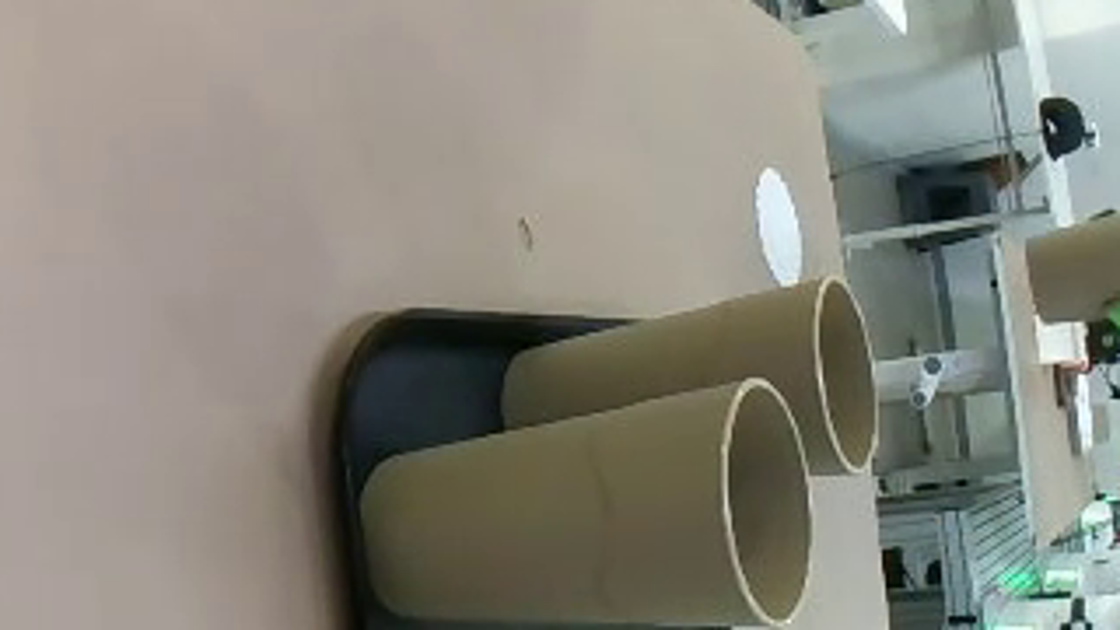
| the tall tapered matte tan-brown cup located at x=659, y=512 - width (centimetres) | 7.1 |
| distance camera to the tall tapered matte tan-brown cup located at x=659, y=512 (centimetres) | 41.0 |
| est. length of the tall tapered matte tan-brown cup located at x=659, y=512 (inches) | 6.7 |
